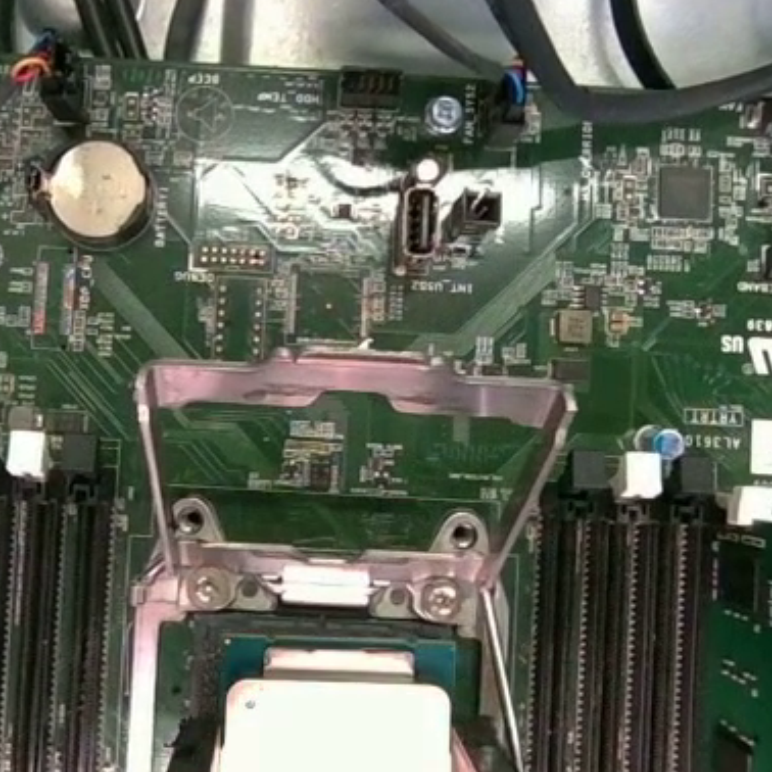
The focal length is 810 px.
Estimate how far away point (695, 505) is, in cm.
15.4
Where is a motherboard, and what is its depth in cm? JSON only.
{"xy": [721, 579], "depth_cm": 15.6}
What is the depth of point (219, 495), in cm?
16.6
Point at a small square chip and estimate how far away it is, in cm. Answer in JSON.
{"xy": [685, 190], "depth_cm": 17.0}
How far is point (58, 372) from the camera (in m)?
0.167
